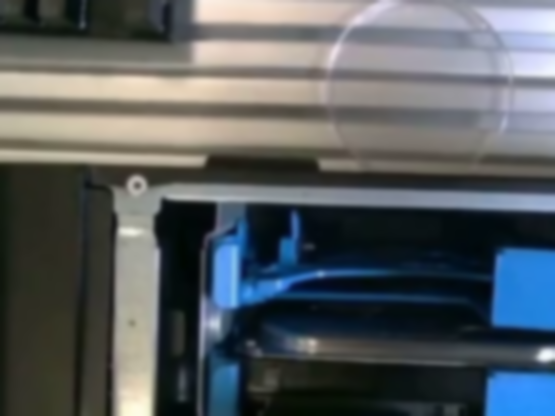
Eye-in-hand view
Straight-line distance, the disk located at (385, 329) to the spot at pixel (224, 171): 6.3 centimeters.
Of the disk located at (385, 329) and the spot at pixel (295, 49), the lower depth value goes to the disk located at (385, 329).
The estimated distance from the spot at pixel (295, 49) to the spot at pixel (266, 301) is 16.5 centimeters.
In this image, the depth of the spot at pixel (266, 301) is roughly 20.5 centimeters.
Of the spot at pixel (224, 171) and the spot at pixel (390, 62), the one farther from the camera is the spot at pixel (390, 62).
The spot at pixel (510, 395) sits 16.3 centimeters from the camera.
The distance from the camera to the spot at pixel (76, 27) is 31.3 centimeters.
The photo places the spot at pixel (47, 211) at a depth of 16.2 centimeters.
